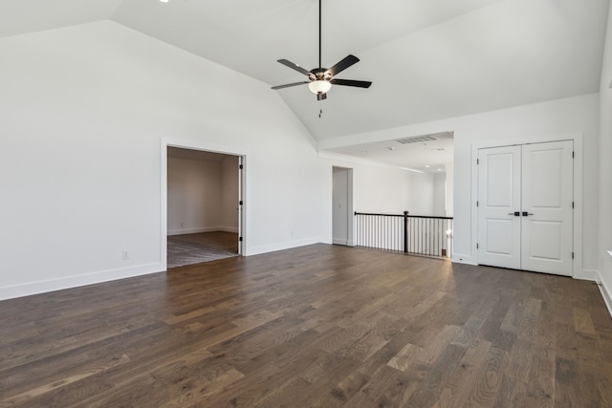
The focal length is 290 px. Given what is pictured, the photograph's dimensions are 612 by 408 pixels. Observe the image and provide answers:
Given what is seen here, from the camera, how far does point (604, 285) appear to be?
3586 mm

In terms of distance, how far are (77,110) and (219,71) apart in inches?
98.3

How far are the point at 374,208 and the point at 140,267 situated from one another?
771cm

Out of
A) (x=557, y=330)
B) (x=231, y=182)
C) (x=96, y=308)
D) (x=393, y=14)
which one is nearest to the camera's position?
(x=557, y=330)

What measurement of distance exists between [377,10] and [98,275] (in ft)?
17.4

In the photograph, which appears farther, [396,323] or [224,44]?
[224,44]

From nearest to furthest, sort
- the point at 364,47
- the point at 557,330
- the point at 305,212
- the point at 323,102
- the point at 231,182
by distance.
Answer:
the point at 557,330 → the point at 364,47 → the point at 323,102 → the point at 305,212 → the point at 231,182

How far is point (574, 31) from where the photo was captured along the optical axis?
11.7ft

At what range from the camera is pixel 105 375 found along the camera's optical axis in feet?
6.50

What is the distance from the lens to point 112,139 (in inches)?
167

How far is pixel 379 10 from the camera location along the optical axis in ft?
12.3

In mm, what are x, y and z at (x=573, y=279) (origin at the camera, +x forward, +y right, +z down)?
(4352, 4041, 1142)

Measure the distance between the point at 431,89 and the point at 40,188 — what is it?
5995mm

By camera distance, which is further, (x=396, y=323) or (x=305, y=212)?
(x=305, y=212)

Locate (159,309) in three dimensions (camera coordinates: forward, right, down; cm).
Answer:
(319, -163, 117)

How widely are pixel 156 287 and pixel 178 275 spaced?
629mm

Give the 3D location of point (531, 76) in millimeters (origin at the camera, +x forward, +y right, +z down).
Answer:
(4250, 3325, -1878)

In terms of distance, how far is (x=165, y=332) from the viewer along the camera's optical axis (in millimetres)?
2635

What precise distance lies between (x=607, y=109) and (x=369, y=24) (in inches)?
121

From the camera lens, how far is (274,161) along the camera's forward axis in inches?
263

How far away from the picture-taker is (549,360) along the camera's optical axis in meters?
2.17

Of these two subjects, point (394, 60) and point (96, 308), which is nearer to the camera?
point (96, 308)

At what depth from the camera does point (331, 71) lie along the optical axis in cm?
329
